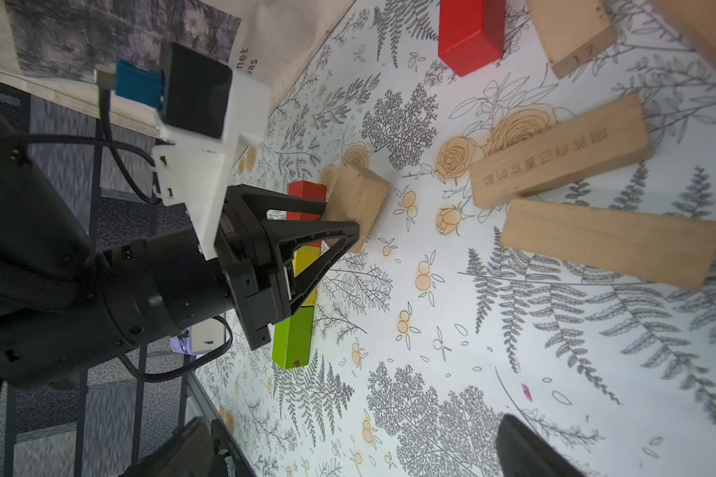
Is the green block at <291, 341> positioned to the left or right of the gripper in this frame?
Left.
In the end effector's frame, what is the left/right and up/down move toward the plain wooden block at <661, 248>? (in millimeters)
122 mm right, 41 mm up.
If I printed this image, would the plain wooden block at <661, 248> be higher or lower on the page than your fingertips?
Higher.
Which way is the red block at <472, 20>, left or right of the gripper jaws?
Right.
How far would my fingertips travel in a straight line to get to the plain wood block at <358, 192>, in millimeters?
162 mm.
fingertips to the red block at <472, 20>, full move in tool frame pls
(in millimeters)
68 mm right, 129 mm up, 144 mm forward.
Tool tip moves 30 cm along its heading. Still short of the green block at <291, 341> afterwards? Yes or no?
No.
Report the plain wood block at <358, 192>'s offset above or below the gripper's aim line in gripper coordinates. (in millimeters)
34 mm up.
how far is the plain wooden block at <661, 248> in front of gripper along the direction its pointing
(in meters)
0.045 m.
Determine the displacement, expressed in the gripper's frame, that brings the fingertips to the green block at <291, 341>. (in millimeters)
62 mm left, 115 mm down, 176 mm forward.
